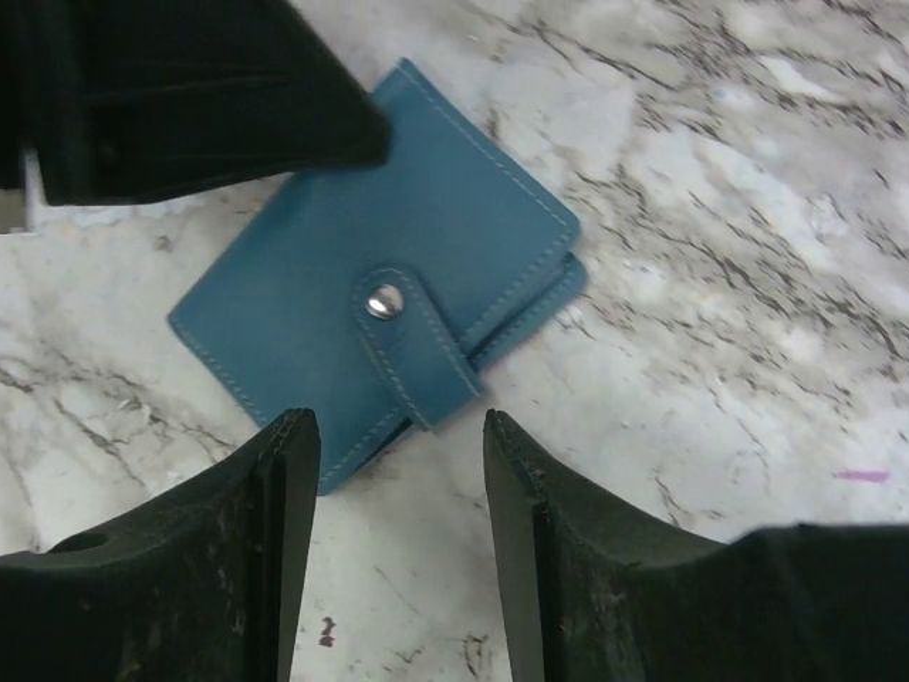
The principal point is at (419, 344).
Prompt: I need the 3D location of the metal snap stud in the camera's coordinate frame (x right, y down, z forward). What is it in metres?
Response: [-0.009, -0.011, 0.166]

